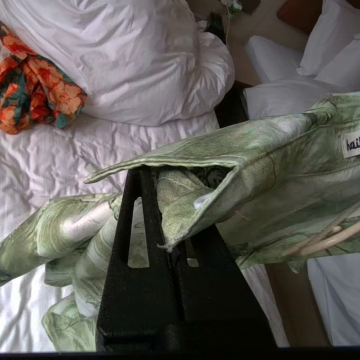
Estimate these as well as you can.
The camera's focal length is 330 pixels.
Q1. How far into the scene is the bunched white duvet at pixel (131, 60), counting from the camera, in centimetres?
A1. 89.9 cm

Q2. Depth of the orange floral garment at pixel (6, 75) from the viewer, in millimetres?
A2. 735 mm

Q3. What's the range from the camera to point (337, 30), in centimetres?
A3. 189.4 cm

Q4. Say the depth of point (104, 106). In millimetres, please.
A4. 934 mm

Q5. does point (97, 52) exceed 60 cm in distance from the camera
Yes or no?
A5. Yes

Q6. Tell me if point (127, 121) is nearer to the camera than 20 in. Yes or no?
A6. No

